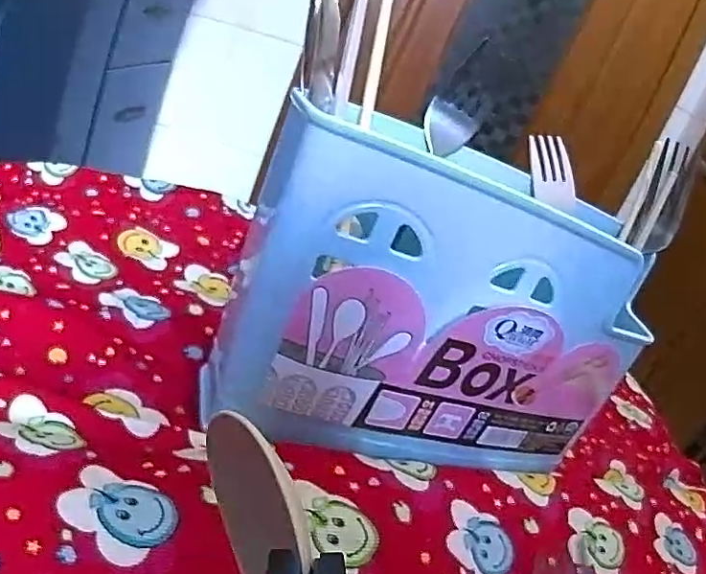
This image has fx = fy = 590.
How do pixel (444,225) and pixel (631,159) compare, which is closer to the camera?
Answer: Pixel (444,225)
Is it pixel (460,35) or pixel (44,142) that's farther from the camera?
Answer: Pixel (460,35)
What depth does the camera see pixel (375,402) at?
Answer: 23.5 cm
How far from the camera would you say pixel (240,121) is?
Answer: 142.5 cm
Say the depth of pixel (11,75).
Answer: 67.5 cm
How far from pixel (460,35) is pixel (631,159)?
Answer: 52.3 cm
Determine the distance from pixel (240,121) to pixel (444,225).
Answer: 132.0 cm
